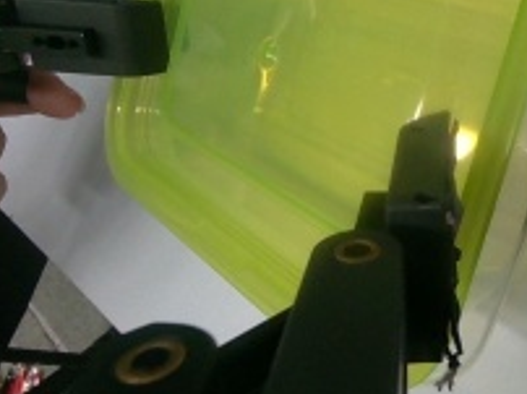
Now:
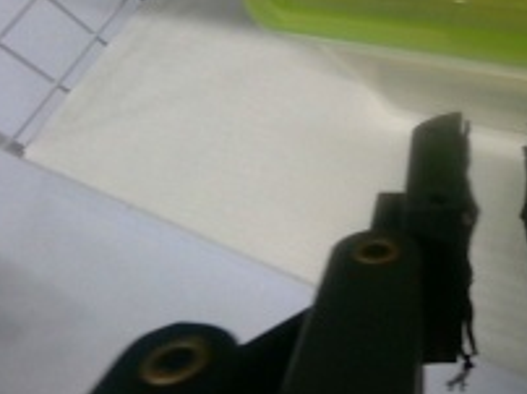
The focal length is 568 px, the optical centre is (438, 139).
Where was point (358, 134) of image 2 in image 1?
out of view
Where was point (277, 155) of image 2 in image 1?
out of view
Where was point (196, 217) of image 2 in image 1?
out of view
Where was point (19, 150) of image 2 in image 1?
out of view
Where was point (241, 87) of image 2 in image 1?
out of view
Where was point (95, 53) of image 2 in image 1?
out of view
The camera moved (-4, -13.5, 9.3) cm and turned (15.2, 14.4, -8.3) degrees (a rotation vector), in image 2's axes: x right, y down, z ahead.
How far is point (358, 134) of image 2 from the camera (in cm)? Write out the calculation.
In image 1: out of view, so can't triangulate
Depth by eye: about 16.9 cm
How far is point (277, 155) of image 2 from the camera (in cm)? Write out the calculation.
In image 1: out of view, so can't triangulate
Depth by eye: about 17.4 cm
